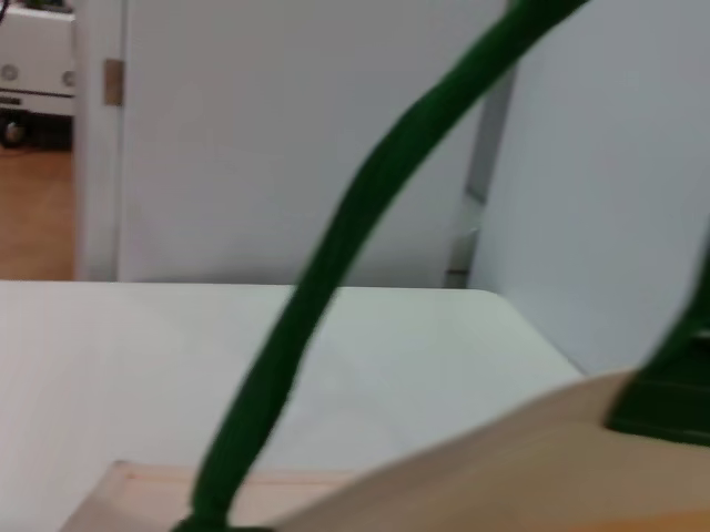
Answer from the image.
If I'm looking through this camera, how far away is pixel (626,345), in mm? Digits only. 587
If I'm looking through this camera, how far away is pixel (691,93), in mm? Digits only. 524
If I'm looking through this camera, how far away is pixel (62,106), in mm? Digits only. 2984
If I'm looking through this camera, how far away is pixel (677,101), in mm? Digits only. 538
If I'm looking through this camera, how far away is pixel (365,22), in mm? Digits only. 730
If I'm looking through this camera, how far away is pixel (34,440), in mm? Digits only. 461
